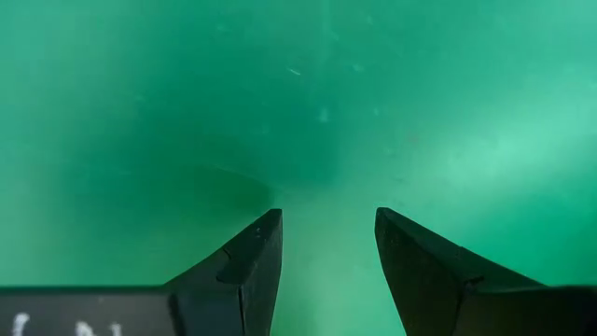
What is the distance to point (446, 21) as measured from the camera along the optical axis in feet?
0.361

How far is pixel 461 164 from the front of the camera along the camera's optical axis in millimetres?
138

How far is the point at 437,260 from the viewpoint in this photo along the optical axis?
66mm

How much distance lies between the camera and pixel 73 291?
0.035 metres

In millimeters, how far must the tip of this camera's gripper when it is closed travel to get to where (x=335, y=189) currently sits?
16

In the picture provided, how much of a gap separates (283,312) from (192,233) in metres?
0.056

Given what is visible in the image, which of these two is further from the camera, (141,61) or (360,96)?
(360,96)

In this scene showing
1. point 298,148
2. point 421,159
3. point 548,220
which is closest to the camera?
point 298,148

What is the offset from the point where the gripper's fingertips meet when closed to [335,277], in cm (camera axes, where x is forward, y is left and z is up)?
(2.6, -0.5, -2.9)

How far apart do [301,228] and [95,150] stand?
0.243ft

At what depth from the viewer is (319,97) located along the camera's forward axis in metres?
0.104

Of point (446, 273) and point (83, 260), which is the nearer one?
point (446, 273)

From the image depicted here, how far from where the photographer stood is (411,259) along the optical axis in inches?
3.02

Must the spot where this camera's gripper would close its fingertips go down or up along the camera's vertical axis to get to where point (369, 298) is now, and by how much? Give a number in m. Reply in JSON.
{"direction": "down", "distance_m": 0.043}

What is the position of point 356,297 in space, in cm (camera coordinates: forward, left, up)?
(14.4, -2.7, -6.1)

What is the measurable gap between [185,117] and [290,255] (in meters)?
0.067

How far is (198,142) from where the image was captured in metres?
0.096

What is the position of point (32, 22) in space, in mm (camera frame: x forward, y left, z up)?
(72, 65, 36)

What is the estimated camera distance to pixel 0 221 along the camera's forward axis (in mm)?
84

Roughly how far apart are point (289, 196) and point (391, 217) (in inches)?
1.52

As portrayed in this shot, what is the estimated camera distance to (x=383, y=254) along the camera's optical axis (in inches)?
3.76

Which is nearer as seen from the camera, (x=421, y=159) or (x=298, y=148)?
(x=298, y=148)

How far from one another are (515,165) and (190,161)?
15.4 centimetres

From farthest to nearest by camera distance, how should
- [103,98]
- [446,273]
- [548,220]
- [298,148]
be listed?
[548,220], [298,148], [103,98], [446,273]

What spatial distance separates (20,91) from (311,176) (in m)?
0.087

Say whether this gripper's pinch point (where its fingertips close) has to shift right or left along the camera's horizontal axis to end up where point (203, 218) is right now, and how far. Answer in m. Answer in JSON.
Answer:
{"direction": "left", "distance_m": 0.044}

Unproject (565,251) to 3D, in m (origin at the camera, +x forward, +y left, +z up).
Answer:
(0.198, -0.175, -0.053)
